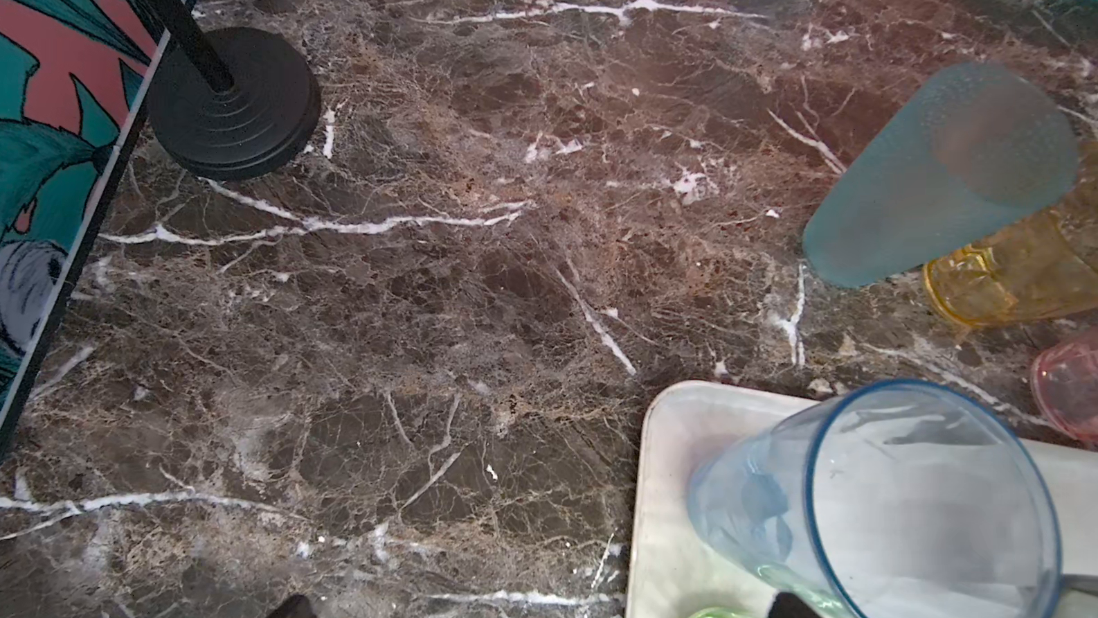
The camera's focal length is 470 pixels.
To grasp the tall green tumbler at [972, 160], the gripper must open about 7 centimeters.
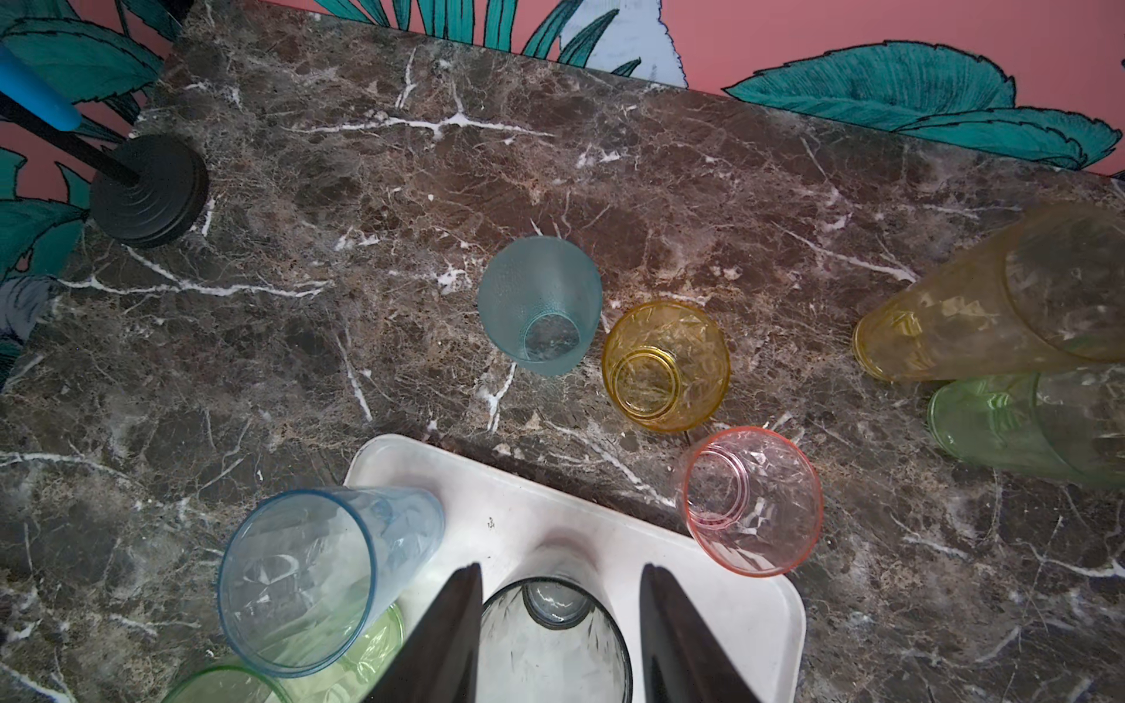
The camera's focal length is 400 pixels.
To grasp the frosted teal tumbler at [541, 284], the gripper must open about 8 centimeters.
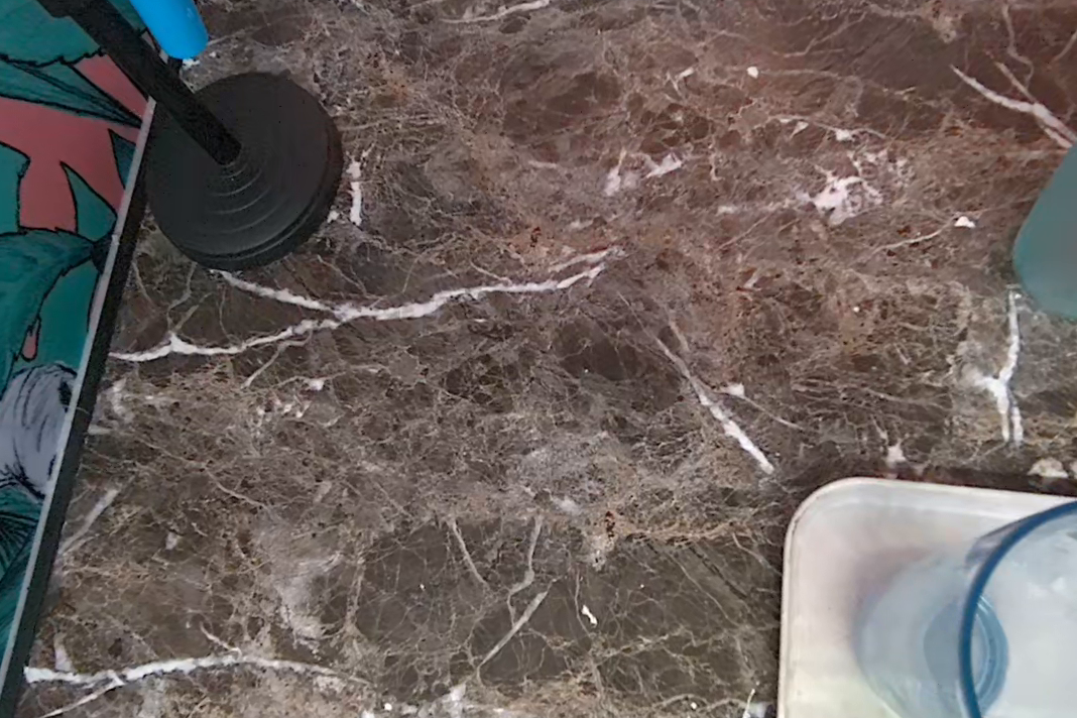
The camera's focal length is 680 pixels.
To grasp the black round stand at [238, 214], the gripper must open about 11 centimeters.
